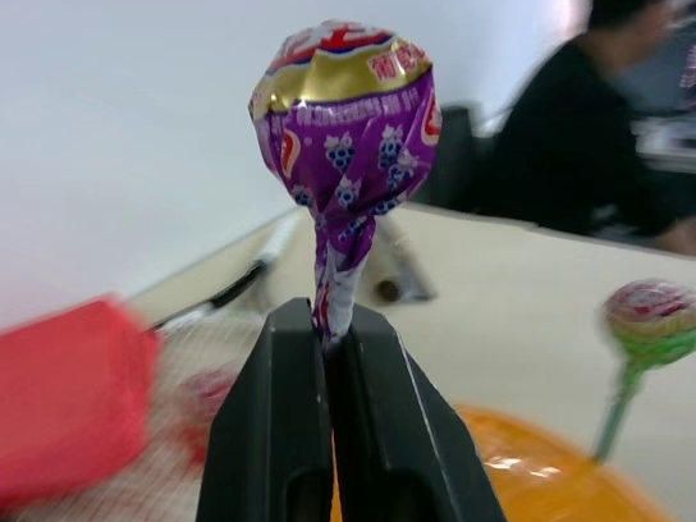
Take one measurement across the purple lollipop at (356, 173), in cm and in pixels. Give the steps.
Physical span ≈ 2.3 cm
Edge pixels: (289, 195), (435, 149)
Span in the image = √((435 - 289)² + (195 - 149)²) = 153 px
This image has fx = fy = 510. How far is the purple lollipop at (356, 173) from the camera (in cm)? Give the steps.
Distance from the camera = focal length × physical span / span in the image = 510 × 2.3 / 153 = 7.7 cm
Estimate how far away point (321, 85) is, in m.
0.07
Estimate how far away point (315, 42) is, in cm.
7.5
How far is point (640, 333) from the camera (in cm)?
15.4
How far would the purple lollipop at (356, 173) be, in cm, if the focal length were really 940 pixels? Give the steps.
Distance from the camera = focal length × physical span / span in the image = 940 × 2.3 / 153 = 14.1 cm
